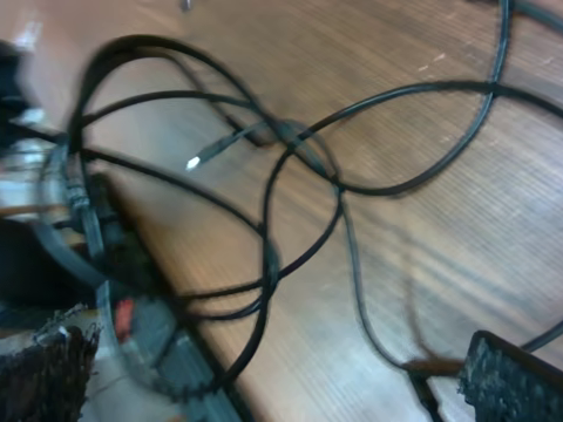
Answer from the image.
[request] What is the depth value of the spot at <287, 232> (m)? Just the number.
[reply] 0.287
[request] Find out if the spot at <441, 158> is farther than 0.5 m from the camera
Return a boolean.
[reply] false
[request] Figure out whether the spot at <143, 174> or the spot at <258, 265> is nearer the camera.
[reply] spot at <258, 265>
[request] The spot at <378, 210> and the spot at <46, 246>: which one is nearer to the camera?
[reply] spot at <378, 210>
